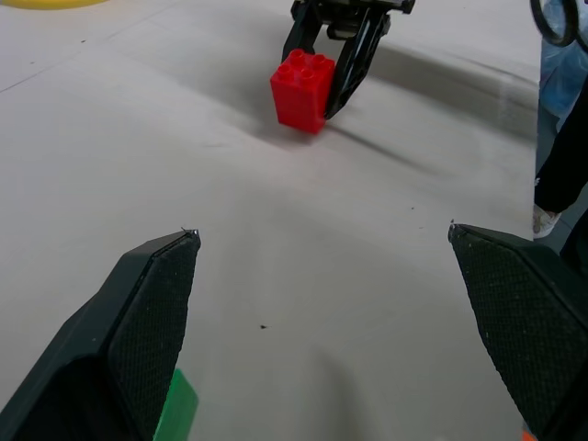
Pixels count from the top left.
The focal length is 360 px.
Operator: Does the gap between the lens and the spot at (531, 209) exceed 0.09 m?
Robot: yep
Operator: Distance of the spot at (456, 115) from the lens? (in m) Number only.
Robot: 0.288
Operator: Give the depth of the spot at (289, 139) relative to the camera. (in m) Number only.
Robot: 0.256
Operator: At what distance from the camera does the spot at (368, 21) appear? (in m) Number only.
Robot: 0.237
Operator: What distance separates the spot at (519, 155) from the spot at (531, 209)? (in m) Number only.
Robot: 0.054
